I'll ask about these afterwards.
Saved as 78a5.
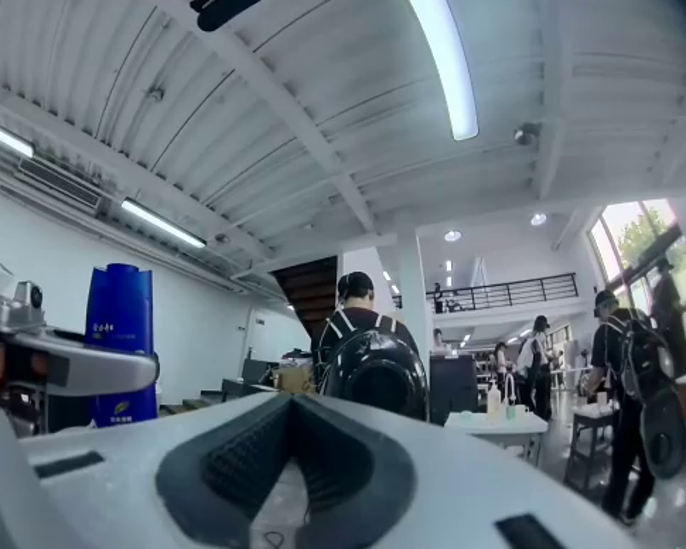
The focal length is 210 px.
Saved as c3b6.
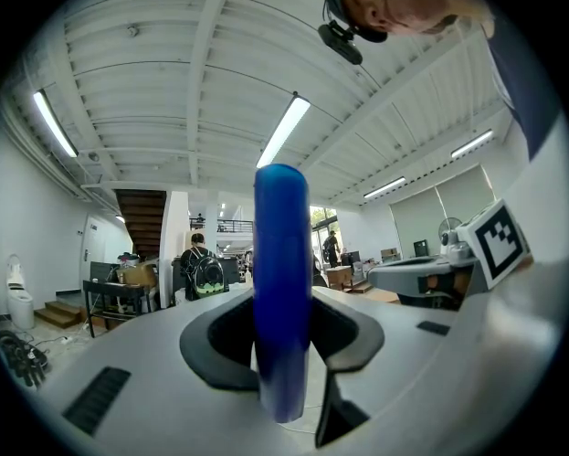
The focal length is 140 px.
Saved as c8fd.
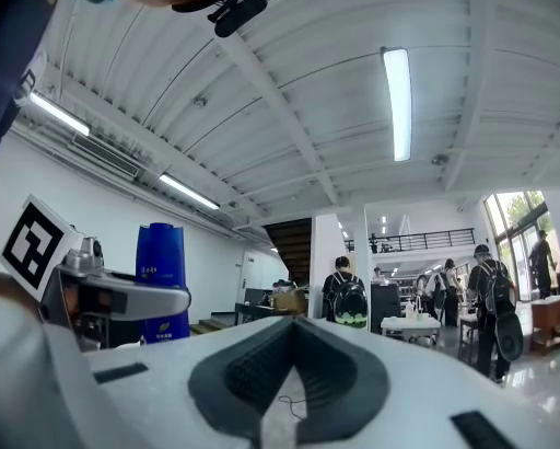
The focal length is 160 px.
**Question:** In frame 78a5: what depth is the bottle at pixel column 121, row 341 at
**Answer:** I'd estimate 0.09m.

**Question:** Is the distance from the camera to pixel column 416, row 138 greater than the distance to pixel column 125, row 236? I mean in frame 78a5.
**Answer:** No.

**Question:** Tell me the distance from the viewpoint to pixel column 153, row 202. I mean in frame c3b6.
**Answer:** That's 2.35m.

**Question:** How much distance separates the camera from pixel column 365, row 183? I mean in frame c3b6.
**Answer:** 3.17m or so.

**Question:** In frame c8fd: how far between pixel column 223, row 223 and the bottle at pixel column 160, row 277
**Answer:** ~4.47m

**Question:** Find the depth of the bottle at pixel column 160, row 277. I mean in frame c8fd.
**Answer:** Looks like 0.15m.

